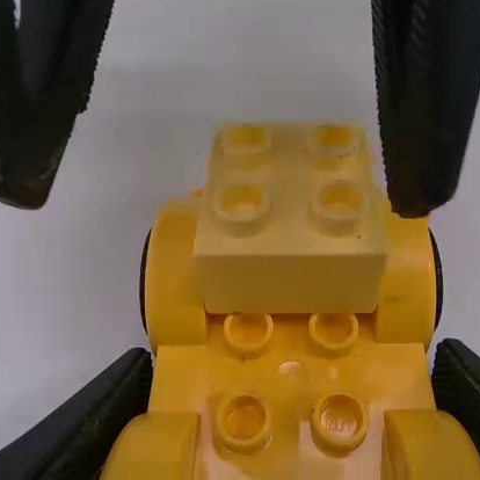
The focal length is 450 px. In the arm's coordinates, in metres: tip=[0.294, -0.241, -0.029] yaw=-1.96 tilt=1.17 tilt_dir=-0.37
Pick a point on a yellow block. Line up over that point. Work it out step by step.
Yellow block: at (291, 241)
Where the gripper would land: (291, 370)
Offset right in the picture ≈ 0.001 m
Offset up in the picture ≈ 0.010 m
Picture right, in the arm's axes = (cos(yaw), sin(yaw)) = (cos(-1.96), sin(-1.96)) = (-0.379, -0.925)
Picture up, in the arm's axes = (-sin(yaw), cos(yaw)) = (0.925, -0.379)
Move = offset right × picture right + offset up × picture up = 0.001 × (-0.379, -0.925) + 0.010 × (0.925, -0.379) = (0.009, -0.005) m
Goal = tip + move = (0.294, -0.241) + (0.009, -0.005) = (0.303, -0.246) m
Distance to move = √(0.009² + (-0.005)²) = 0.010 m
Lined up already (within 0.02 m)? 0.010 < 0.02, so yes
